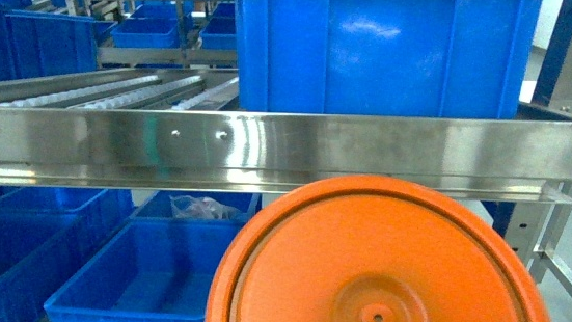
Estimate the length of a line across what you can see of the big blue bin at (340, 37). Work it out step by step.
Real size: about 32.1 cm
Edges: (236, 37), (532, 37)
Apparent size = 532 - 236 = 296 px
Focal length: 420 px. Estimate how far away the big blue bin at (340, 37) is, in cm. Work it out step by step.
Depth = focal length * real size / apparent size = 420 * 32.1 / 296 = 45.5 cm
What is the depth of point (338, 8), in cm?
43.7
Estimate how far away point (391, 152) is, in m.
0.481
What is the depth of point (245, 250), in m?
0.066
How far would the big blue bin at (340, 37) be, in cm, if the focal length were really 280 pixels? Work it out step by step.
Depth = focal length * real size / apparent size = 280 * 32.1 / 296 = 30.4 cm
